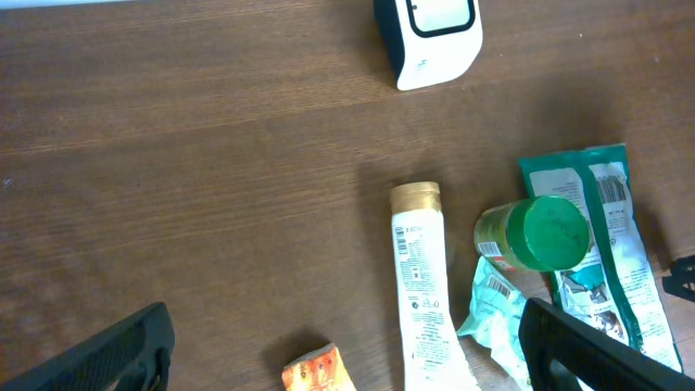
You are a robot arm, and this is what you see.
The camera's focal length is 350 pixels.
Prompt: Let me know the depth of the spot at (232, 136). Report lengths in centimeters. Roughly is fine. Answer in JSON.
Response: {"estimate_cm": 35}

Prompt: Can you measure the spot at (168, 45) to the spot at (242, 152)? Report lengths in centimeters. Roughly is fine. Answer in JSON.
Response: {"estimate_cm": 14}

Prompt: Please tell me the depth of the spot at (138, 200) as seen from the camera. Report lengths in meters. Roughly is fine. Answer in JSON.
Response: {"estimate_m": 0.33}

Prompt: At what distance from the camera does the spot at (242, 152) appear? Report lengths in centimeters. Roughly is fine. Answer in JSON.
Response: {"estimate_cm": 35}

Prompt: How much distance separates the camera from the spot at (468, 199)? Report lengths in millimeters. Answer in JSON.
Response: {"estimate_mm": 390}

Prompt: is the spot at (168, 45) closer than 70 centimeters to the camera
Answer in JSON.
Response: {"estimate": true}

